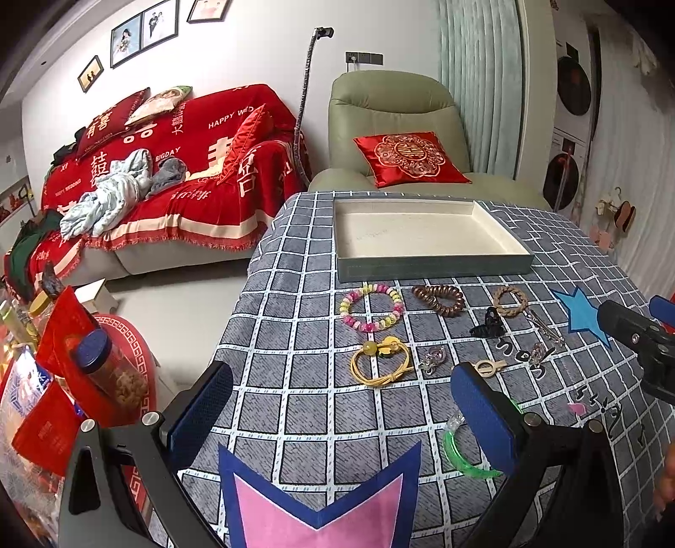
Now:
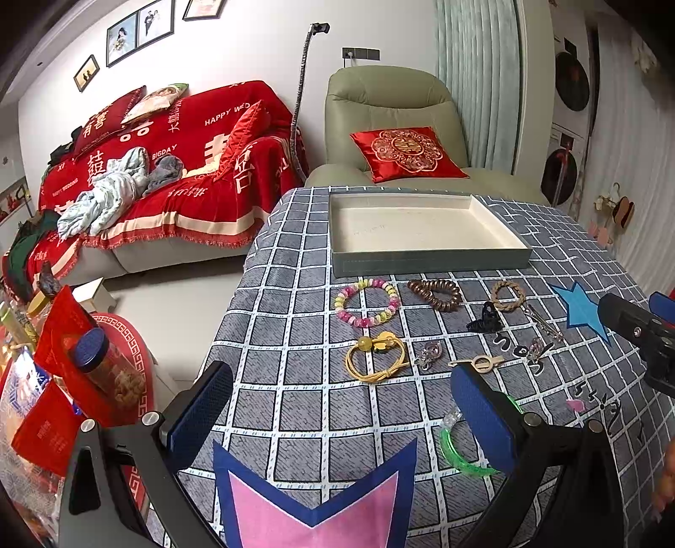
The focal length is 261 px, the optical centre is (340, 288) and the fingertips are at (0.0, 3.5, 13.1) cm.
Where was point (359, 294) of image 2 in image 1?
[363, 299]
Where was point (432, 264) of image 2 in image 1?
[435, 270]
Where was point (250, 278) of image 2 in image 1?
[255, 282]
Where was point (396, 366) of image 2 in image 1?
[400, 371]
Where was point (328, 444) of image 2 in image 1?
[334, 447]
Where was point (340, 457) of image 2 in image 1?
[345, 459]
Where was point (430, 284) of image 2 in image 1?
[434, 289]
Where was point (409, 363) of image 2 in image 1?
[413, 367]
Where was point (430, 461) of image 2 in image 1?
[434, 464]
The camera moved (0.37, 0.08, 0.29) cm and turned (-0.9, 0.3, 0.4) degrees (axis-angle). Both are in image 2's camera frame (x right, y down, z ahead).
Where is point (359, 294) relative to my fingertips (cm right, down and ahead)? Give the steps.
In image 1: (363, 299)
Lens distortion: small
Corrected for the turn = (363, 299) rotated by (0.9, -0.3, -0.4) degrees = (362, 295)
Disparity in x = 362 − 359 = 3 px, too small to triangulate
Depth by eye ≈ 29.2 cm
Right of the camera = (x − centre x) × depth ÷ focal length = (359 − 340) × 29.2 ÷ 261 = 2.1 cm
Down from the camera = (y − centre y) × depth ÷ focal length = (294 − 288) × 29.2 ÷ 261 = 0.7 cm
From the fingertips = (right, down, depth) − fingertips = (2.1, 0.7, 29.2) − (0.0, 3.5, 13.1) = (2.1, -2.8, 16.1) cm
Between the fingers? no
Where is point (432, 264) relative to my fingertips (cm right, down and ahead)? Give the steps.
In image 1: (435, 270)
Lens distortion: small
Corrected for the turn = (435, 270) rotated by (0.9, -0.3, -0.4) degrees = (433, 265)
Disparity in x = 433 − 432 = 1 px, too small to triangulate
Depth by eye ≈ 30.7 cm
Right of the camera ≈ 11.4 cm
Down from the camera ≈ -2.9 cm
From the fingertips = (right, down, depth) − fingertips = (11.4, -2.9, 30.7) − (0.0, 3.5, 13.1) = (11.4, -6.4, 17.6) cm
Between the fingers? no
